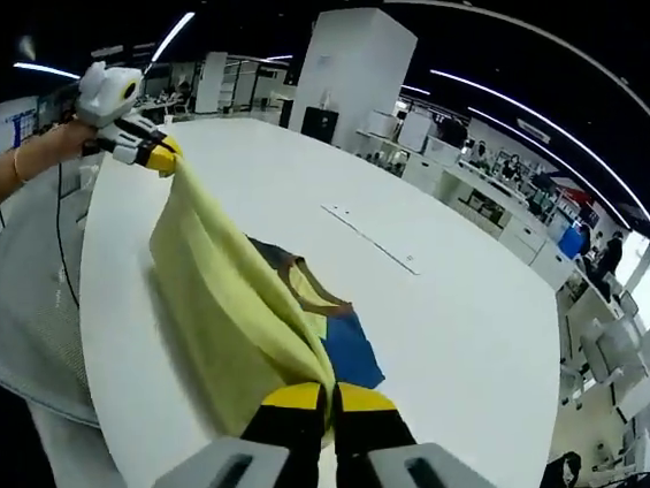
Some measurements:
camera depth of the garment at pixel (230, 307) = 5.3 inches
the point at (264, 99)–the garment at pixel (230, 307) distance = 252.7 inches
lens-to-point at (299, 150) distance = 42.2 inches
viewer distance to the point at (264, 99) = 204.1 inches
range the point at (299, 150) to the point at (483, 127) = 245.6 inches
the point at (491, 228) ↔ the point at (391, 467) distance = 177.5 inches
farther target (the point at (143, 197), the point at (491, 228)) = the point at (491, 228)
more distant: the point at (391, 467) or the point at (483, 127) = the point at (483, 127)
